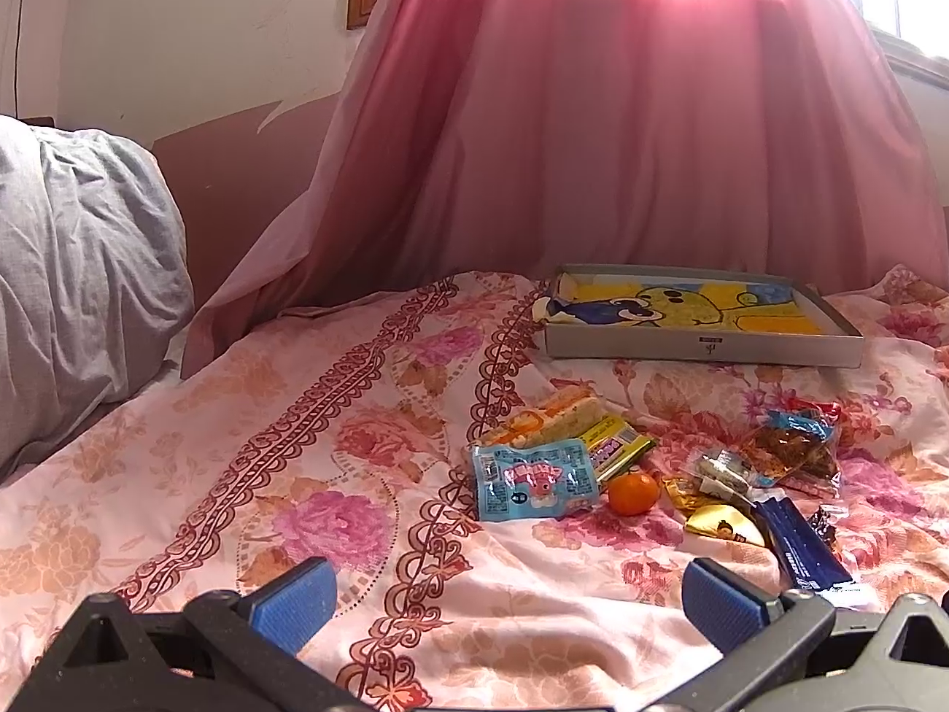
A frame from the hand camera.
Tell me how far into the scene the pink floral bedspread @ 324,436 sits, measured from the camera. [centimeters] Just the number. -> 46.5
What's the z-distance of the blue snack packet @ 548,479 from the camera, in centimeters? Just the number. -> 40.6
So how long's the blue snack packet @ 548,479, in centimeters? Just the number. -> 9.0
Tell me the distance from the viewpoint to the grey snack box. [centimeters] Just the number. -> 54.1
